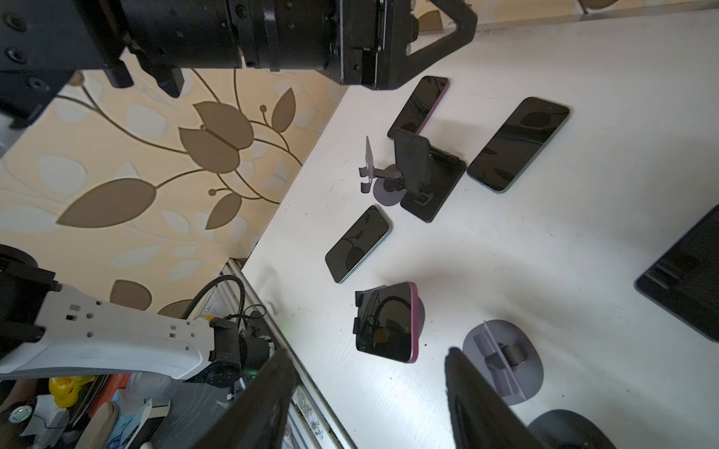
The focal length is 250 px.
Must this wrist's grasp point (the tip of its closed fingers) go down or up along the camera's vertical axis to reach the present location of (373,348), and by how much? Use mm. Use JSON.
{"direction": "down", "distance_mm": 93}

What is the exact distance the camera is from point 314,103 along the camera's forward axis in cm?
71.8

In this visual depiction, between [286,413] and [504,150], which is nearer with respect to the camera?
[286,413]

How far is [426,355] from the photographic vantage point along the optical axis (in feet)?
1.16

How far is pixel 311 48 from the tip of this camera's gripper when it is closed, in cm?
18.1

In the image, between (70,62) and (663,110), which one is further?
(663,110)

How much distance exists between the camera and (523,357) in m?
0.29

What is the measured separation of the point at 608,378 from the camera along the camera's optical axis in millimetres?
254

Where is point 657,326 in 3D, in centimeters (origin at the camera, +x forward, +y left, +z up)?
(24.9, -28.8, -9.9)

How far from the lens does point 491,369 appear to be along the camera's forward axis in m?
0.30

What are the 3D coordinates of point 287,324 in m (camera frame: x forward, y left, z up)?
(0.515, 0.158, -0.200)

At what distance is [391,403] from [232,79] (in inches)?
26.28

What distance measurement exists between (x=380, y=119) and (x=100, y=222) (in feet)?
2.01

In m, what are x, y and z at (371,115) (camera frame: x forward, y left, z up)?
(0.595, -0.015, 0.228)

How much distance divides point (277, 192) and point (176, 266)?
304 millimetres

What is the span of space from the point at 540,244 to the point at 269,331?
1.656ft

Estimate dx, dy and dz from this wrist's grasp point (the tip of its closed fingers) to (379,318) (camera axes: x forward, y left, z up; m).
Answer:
(0.203, -0.017, -0.059)

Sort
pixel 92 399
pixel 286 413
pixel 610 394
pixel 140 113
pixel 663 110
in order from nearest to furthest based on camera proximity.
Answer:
1. pixel 286 413
2. pixel 610 394
3. pixel 663 110
4. pixel 140 113
5. pixel 92 399

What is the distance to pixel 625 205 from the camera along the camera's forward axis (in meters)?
0.29

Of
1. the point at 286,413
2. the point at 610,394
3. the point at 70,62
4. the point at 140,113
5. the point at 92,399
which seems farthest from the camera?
the point at 92,399

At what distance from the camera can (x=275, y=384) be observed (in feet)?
0.26

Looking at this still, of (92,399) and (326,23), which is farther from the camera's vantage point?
(92,399)

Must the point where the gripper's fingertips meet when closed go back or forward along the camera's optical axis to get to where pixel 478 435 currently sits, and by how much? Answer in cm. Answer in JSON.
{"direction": "back", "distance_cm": 2.5}

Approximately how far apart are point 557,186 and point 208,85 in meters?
0.67

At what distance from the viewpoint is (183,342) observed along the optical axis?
0.37 meters

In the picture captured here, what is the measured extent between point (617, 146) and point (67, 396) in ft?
4.18

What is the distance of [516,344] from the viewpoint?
0.30 metres
